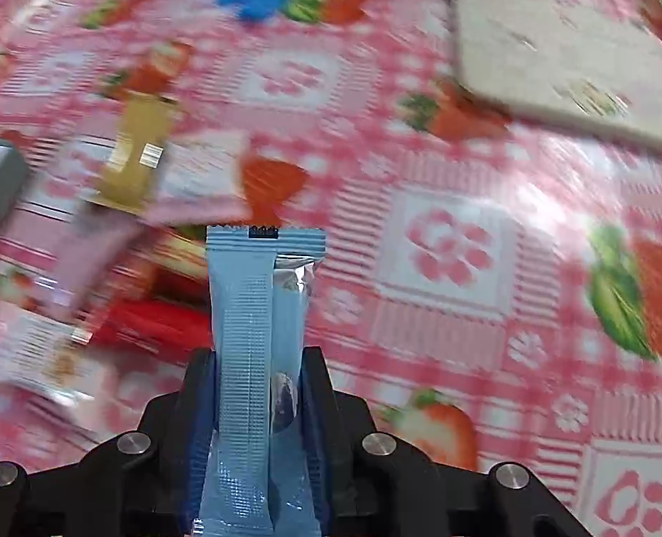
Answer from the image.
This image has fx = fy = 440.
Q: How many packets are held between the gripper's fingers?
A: There is one packet held between the gripper's fingers.
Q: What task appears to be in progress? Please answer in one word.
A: Sorting
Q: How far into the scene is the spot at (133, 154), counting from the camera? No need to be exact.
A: about 24cm
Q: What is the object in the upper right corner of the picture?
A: A pale, flat board-like object with rounded corners
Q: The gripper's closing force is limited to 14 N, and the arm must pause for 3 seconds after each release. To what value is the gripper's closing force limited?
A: 14 N
